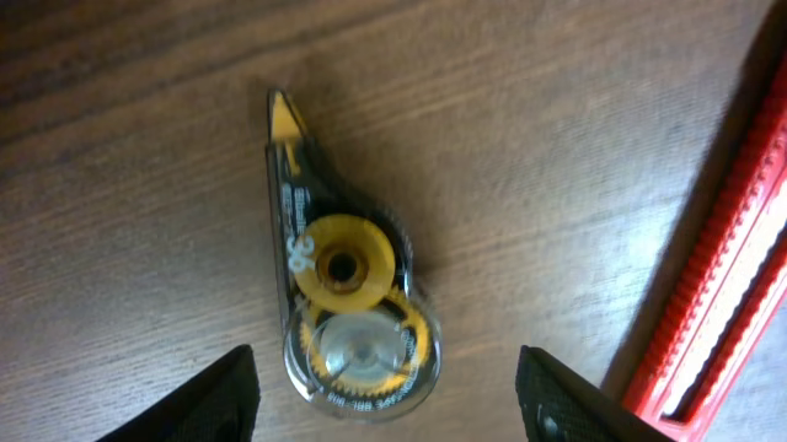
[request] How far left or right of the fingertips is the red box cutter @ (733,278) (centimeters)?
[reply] The lateral offset of the red box cutter @ (733,278) from the gripper fingertips is 10 centimeters to the right.
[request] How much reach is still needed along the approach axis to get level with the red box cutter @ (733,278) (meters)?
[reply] In the pointing direction, the distance still to close between the jaws and the red box cutter @ (733,278) is 0.02 meters.
